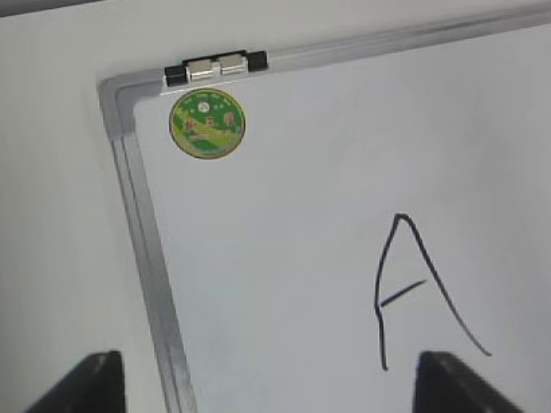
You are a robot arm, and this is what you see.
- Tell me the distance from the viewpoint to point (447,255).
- 18.7 inches
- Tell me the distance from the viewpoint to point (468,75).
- 20.3 inches
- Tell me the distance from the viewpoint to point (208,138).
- 18.6 inches
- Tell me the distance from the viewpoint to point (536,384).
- 18.0 inches
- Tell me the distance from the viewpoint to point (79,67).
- 18.7 inches
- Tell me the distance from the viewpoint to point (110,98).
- 18.4 inches
